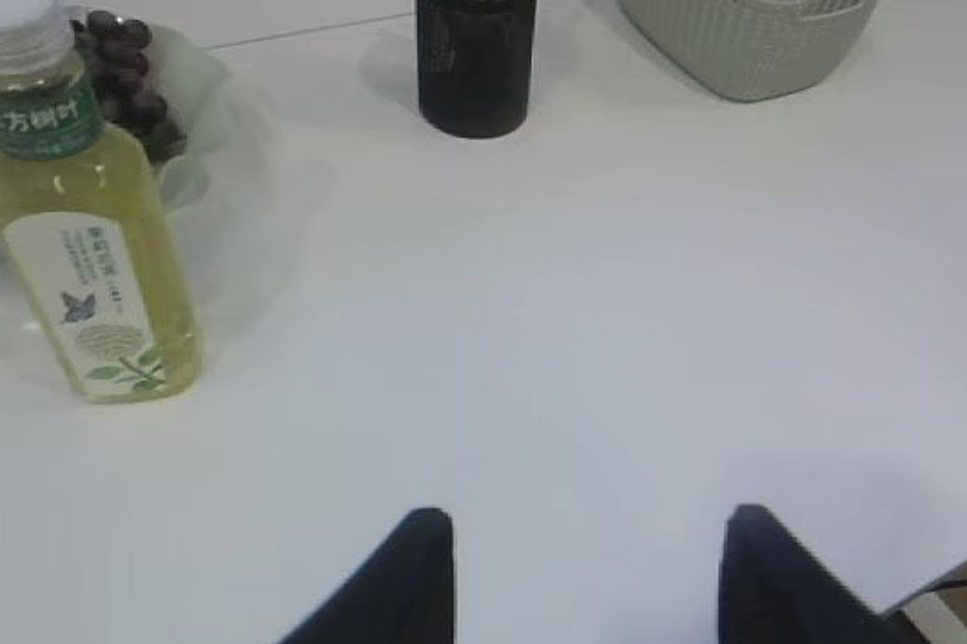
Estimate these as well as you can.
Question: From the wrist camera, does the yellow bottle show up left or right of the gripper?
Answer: left

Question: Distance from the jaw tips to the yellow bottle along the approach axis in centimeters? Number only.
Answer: 25.4

